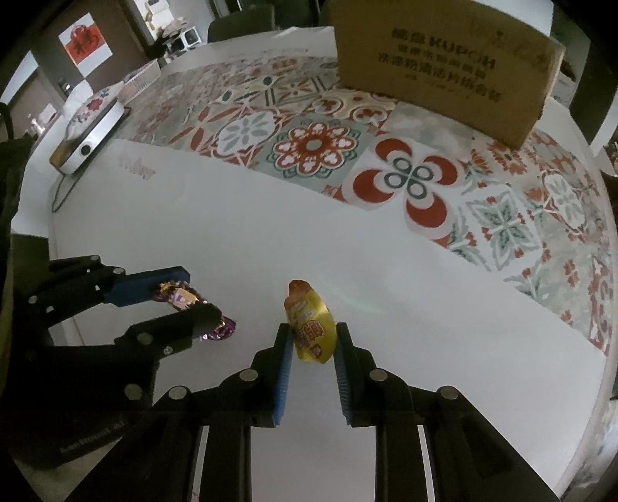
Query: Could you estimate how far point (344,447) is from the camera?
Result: roughly 11.1 cm
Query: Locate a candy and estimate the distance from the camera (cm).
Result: (180,296), 11.6 cm
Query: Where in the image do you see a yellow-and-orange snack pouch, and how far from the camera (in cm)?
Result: (309,324), 10.5 cm
